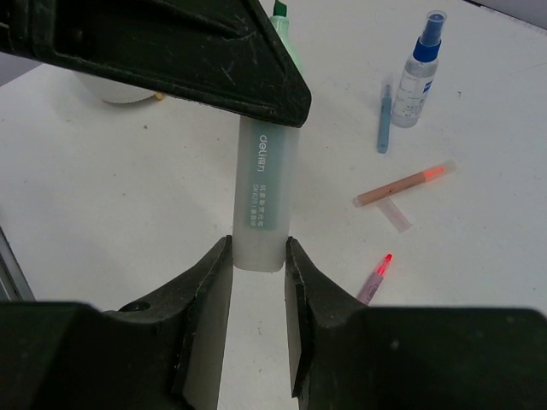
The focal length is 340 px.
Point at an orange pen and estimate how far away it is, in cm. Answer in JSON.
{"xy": [447, 166], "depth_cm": 37.1}
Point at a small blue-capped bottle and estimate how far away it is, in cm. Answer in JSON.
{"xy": [420, 67], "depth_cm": 33.1}
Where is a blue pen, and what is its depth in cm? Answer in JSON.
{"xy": [382, 144], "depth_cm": 38.5}
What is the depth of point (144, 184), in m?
0.401
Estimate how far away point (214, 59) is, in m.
0.107
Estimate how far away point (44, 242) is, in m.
0.377
